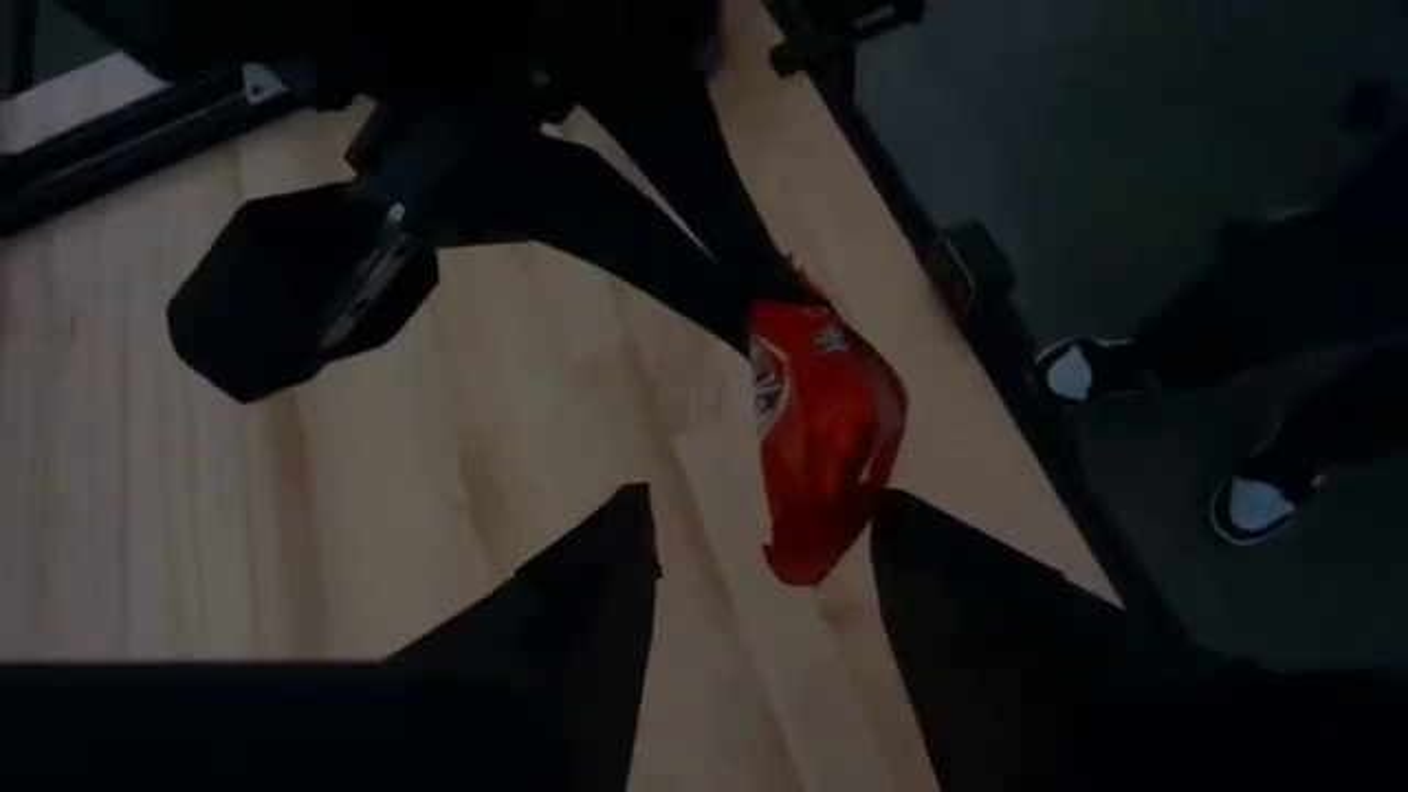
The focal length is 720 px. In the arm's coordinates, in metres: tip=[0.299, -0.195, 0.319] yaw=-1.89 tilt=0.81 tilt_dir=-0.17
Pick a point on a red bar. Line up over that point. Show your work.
Red bar: pixel (819, 430)
Where the gripper would land: (778, 541)
Error right in the image ~ 0.007 m
Error up in the image ~ 0.016 m
Image right, in the arm's axes = (cos(yaw), sin(yaw)) = (cos(-1.89), sin(-1.89)) = (-0.314, -0.949)
Image up, in the arm's axes = (-sin(yaw), cos(yaw)) = (0.949, -0.314)
Move = error right * image right + error up * image up = 0.007 * (-0.314, -0.949) + 0.016 * (0.949, -0.314) = (0.013, -0.012) m
New position = tip + move = (0.299, -0.195) + (0.013, -0.012) = (0.312, -0.207) m
Distance to move = sqrt(0.013**2 + (-0.012)**2) = 0.018 m
Lined up to begin with (within 0.02 m)? 0.018 < 0.02, so yes
